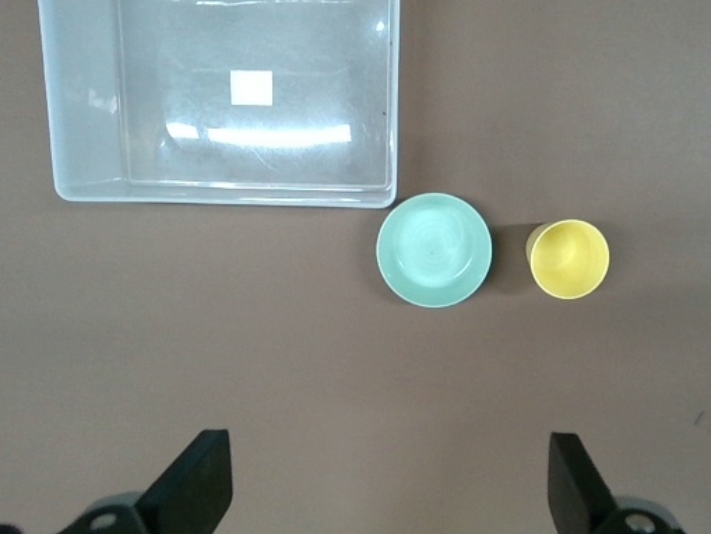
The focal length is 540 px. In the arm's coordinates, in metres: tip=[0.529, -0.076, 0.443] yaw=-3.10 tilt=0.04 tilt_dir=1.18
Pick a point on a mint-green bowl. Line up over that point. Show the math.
Mint-green bowl: at (433, 246)
Where the gripper would land: (421, 265)
Gap right in the picture ≈ 0.014 m
Gap up in the picture ≈ 0.021 m
Picture right, in the arm's axes = (cos(yaw), sin(yaw)) = (cos(-3.10), sin(-3.10)) = (-0.999, -0.042)
Picture up, in the arm's axes = (-sin(yaw), cos(yaw)) = (0.042, -0.999)
Move = gap right × picture right + gap up × picture up = 0.014 × (-0.999, -0.042) + 0.021 × (0.042, -0.999) = (-0.013, -0.022) m
Goal = tip + move = (0.529, -0.076) + (-0.013, -0.022) = (0.516, -0.098) m
Distance to move = √((-0.013)² + (-0.022)²) = 0.026 m
Lined up before the move (within 0.02 m)? 0.026 ≥ 0.02, so no
